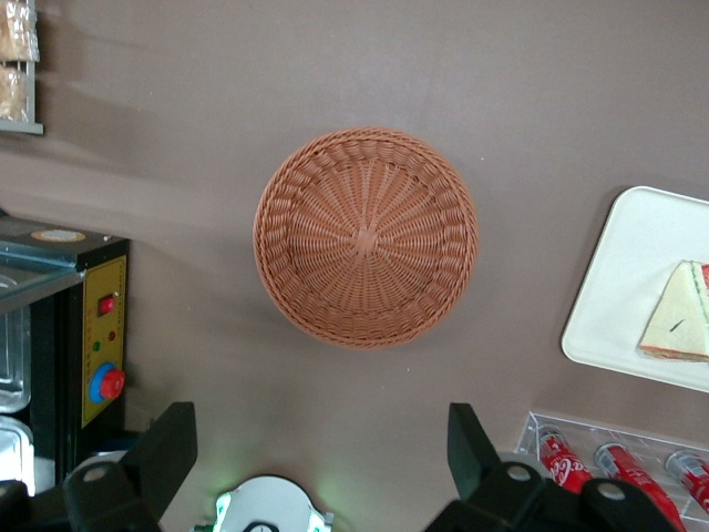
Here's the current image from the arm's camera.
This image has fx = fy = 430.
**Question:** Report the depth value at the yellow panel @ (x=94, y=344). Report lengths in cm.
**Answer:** Its depth is about 58 cm.

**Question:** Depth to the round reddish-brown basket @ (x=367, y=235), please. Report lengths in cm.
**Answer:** 60 cm.

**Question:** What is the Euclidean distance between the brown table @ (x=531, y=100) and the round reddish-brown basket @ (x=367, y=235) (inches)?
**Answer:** approx 11 in

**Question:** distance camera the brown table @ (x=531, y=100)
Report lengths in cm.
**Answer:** I'd say 56 cm.

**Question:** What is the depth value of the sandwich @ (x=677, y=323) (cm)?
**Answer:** Roughly 62 cm from the viewpoint.

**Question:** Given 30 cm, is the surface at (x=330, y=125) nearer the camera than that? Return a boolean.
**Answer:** false

